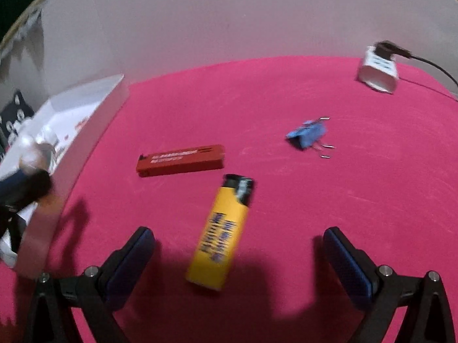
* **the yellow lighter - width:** 2cm
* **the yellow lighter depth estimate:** 11cm
